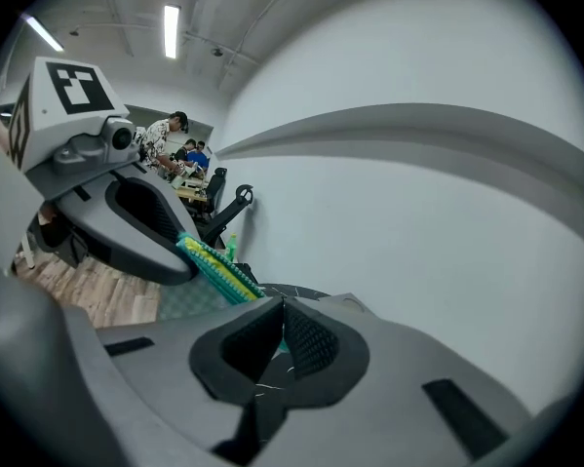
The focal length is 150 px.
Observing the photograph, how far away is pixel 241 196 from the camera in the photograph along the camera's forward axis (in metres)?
1.146

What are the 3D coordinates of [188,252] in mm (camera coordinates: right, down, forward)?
(-71, 14, 88)

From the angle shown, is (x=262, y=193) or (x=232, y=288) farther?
(x=262, y=193)

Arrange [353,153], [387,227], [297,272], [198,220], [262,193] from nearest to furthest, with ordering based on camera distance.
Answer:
[387,227]
[353,153]
[297,272]
[262,193]
[198,220]

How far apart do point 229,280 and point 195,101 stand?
417.6cm

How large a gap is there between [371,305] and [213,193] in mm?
2719

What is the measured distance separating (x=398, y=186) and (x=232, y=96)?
421.6 centimetres

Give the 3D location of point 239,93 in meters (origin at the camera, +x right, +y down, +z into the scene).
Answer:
(-1.078, -2.932, 2.217)

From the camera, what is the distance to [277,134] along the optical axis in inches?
40.70

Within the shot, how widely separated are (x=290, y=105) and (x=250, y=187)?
70.2 centimetres

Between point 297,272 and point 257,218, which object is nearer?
point 297,272

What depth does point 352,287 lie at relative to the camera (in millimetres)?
600

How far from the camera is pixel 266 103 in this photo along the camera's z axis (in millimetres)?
1105

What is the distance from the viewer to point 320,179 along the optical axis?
0.790 meters

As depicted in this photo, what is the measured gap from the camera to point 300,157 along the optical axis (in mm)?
929

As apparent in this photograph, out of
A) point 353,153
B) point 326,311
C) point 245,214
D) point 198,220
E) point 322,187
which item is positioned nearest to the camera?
point 326,311

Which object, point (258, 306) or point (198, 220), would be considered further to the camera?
point (198, 220)

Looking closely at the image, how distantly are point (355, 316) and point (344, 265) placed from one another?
2.008ft

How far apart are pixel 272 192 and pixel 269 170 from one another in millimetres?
243

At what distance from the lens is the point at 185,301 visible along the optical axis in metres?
0.099

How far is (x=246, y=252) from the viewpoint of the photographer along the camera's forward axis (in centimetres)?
141.7

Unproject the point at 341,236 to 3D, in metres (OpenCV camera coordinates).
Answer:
(0.231, 0.014, 0.667)

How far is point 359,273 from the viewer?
1.921 ft
